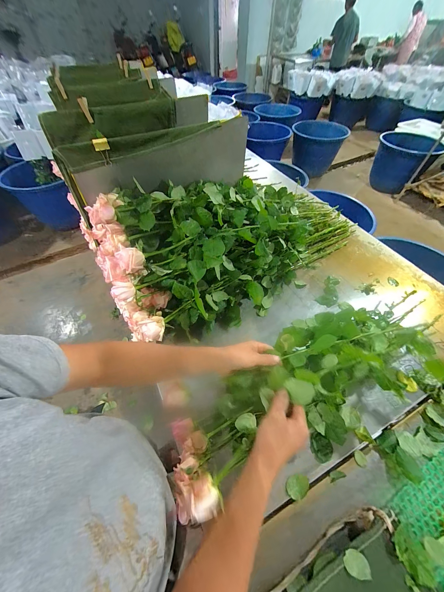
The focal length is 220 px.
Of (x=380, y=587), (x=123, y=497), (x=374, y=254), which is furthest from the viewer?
(x=374, y=254)

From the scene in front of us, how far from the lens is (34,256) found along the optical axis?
1940 mm

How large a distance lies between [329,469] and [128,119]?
1128mm

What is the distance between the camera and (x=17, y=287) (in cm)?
172.5

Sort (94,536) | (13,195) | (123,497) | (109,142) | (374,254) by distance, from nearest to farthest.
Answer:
(94,536) < (123,497) < (109,142) < (374,254) < (13,195)

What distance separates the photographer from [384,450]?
0.487 metres

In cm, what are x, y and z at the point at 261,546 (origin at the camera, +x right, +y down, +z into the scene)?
(7.1, 45.2, 39.9)

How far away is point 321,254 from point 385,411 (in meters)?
0.537

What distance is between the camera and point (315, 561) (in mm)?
388

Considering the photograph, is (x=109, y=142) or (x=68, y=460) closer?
(x=68, y=460)

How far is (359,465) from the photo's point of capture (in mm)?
472

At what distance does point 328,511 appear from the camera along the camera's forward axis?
0.430 m

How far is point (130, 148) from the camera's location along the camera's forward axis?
55.6 cm

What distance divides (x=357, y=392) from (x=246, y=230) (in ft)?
1.682

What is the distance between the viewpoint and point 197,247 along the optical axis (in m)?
0.577

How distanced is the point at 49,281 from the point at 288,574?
2144 mm

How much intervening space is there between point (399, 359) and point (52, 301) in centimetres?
213.2

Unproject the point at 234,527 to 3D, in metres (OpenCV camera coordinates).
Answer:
(0.017, 0.300, 0.286)

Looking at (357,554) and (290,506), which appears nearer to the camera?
(357,554)

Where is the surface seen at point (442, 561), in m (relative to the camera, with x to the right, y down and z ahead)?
(0.388, 0.466, 0.388)

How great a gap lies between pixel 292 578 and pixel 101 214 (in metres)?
0.755

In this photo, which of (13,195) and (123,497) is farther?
(13,195)

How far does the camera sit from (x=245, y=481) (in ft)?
1.038
